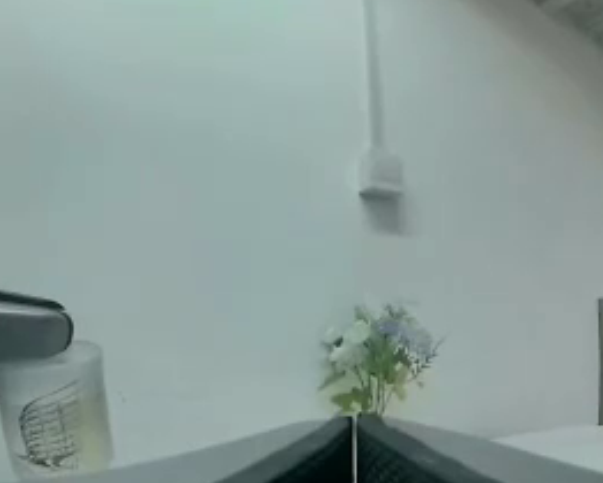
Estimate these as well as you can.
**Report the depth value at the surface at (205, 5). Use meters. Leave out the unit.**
0.62

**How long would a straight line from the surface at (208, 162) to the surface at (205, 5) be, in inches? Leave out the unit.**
13

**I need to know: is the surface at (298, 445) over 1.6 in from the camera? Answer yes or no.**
yes

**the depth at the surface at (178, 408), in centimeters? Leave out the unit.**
51

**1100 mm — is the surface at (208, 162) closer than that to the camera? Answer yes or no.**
yes

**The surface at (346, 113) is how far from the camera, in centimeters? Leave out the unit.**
70

